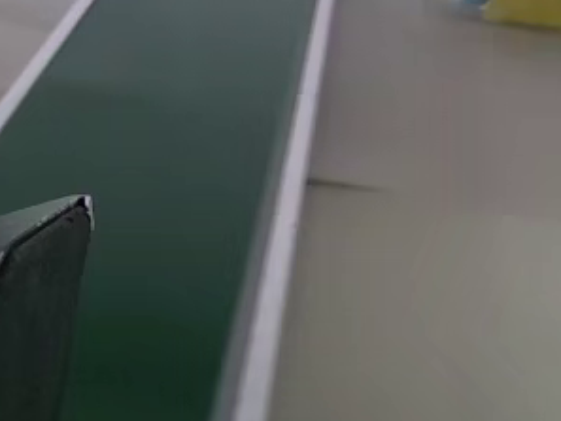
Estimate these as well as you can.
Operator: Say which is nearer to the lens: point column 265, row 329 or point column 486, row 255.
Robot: Should be point column 265, row 329.
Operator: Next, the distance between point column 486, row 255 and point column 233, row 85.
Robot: They're about 4.8 in apart.
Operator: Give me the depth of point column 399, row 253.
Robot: Around 11.0 in.
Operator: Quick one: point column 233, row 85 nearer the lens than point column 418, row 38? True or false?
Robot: true
